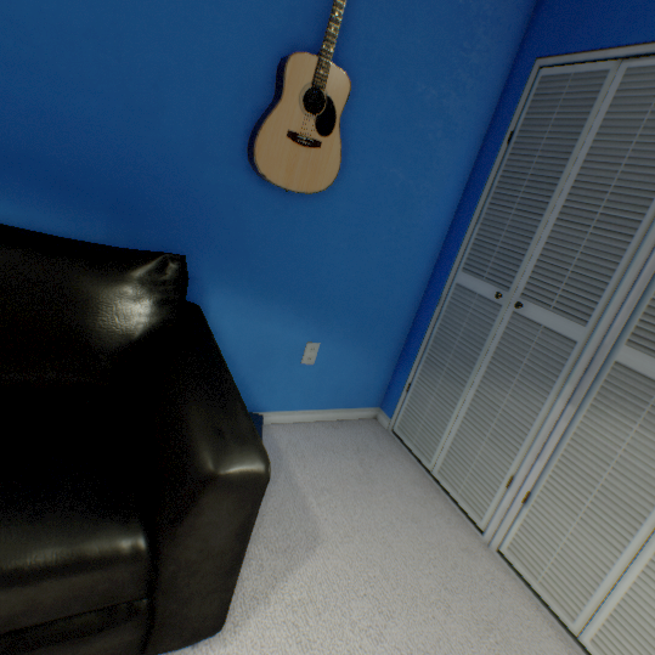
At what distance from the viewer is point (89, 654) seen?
920 mm

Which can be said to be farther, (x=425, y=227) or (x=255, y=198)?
(x=425, y=227)

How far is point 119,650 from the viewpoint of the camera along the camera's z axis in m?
0.96

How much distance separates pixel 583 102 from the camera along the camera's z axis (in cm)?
157

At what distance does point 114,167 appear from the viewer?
1.31 meters

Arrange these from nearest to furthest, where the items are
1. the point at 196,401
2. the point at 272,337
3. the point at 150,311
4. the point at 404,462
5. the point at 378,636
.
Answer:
the point at 196,401 → the point at 150,311 → the point at 378,636 → the point at 272,337 → the point at 404,462

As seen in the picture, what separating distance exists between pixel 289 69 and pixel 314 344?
1.25 metres

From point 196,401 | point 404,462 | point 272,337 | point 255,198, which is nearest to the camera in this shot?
point 196,401

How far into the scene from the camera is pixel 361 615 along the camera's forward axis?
4.58 ft

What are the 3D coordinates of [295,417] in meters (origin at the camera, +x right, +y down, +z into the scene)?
(-0.18, 0.50, 2.26)

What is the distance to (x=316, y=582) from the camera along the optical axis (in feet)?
4.76

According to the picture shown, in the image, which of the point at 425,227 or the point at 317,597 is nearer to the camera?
the point at 317,597

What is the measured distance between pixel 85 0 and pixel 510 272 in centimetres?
189

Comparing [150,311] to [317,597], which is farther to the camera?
[317,597]

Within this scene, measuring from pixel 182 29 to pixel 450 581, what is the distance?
7.41ft

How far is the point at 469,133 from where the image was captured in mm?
1914

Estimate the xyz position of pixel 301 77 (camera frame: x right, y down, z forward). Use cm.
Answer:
(-9, -92, 136)

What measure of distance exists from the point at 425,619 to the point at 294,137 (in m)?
1.82

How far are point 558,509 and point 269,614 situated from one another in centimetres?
115

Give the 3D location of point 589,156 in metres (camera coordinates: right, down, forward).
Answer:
(1.05, -0.69, 1.55)

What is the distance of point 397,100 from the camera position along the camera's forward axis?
1.67m

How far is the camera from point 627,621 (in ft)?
4.63

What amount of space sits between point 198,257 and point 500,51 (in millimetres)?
1702
